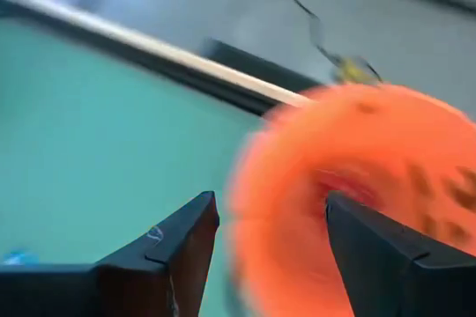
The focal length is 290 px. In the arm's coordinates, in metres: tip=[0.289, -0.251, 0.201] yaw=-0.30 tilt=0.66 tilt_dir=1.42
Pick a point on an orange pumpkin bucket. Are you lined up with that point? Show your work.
Orange pumpkin bucket: pixel (376, 143)
Where the gripper would land, going straight down: (282, 231)
Gap right in the image ≈ 0.085 m
Gap up in the image ≈ 0.071 m
Image right, in the arm's axes = (cos(yaw), sin(yaw)) = (cos(-0.30), sin(-0.30)) = (0.955, -0.296)
Image up, in the arm's axes = (-sin(yaw), cos(yaw)) = (0.296, 0.955)
Move = gap right × image right + gap up × image up = 0.085 × (0.955, -0.296) + 0.071 × (0.296, 0.955) = (0.102, 0.043) m
Goal = tip + move = (0.289, -0.251) + (0.102, 0.043) = (0.391, -0.208) m
Length of the move = √(0.102² + 0.043²) = 0.111 m
Lined up (within 0.02 m)? 0.111 ≥ 0.02, so no
